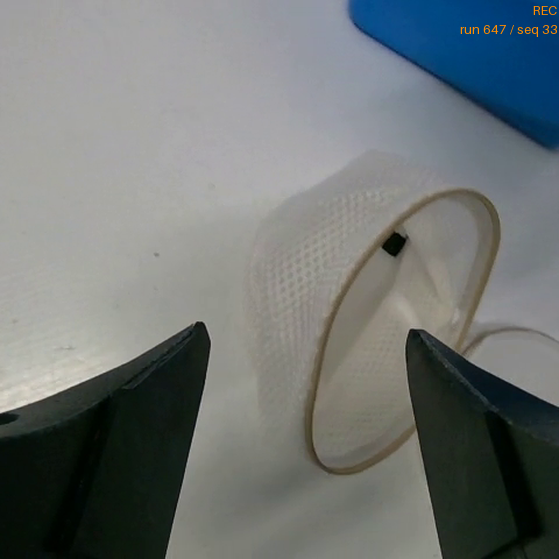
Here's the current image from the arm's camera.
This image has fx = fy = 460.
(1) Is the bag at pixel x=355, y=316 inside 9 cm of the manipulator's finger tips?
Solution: no
